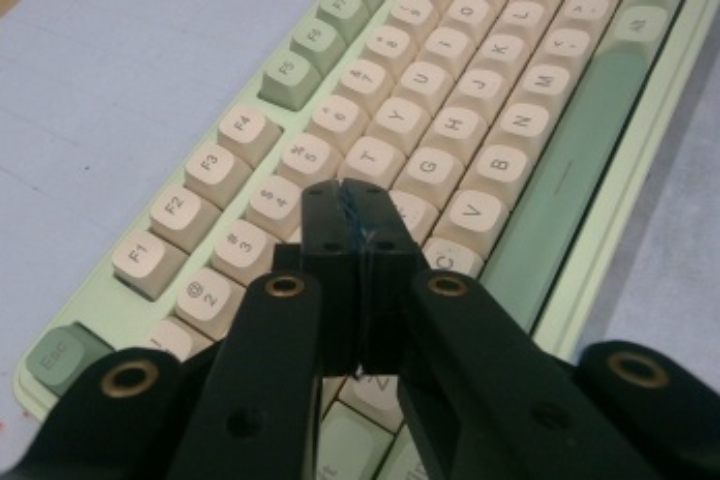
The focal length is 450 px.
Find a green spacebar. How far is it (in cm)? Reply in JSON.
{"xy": [528, 255], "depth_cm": 12.5}
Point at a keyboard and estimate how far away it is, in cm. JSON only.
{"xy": [489, 106], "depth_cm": 15.0}
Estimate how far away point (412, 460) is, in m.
0.107
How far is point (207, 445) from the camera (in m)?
0.048
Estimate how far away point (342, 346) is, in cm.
8.6
